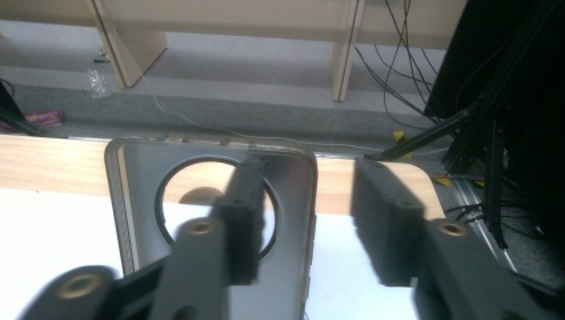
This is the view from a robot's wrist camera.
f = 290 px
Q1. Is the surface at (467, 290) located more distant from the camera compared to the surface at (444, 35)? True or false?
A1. false

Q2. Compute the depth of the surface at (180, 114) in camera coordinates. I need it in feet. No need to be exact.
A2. 5 ft

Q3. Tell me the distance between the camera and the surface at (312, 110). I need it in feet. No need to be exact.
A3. 5 ft

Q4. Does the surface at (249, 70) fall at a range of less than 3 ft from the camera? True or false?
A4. false

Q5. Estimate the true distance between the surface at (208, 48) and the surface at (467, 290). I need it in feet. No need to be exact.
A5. 7 ft

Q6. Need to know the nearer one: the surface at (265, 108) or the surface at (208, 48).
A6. the surface at (265, 108)

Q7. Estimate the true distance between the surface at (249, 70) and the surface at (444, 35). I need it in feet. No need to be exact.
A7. 4 ft

